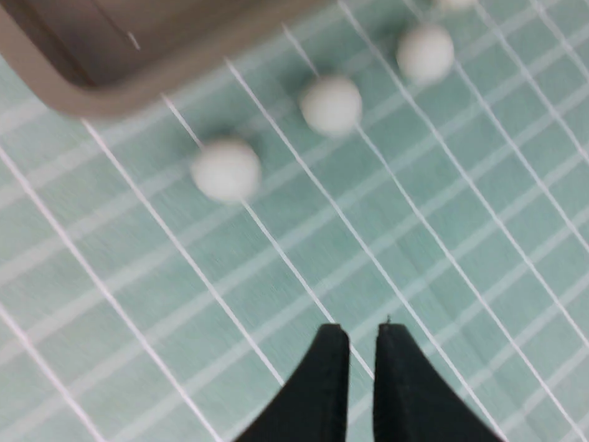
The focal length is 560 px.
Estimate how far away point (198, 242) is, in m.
0.355
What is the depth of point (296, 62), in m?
0.404
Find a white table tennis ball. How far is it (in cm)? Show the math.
Location: (331, 103)
Edge pixels: (311, 127), (354, 84)
Size in the image = √((354 - 311)² + (127 - 84)²) = 61 px
True size ≈ 4.2 cm
Distance = focal length · true size / size in the image = 560 · 4.2 / 61 = 38.6 cm
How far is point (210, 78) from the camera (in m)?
0.382
